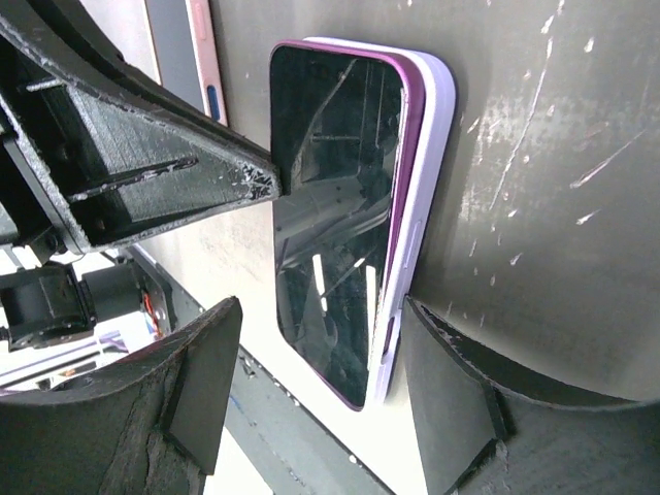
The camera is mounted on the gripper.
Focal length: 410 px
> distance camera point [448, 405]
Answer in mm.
91
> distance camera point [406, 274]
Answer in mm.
143
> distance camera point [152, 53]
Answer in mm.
271
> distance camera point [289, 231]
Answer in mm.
180
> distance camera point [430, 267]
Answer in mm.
144
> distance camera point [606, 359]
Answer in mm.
105
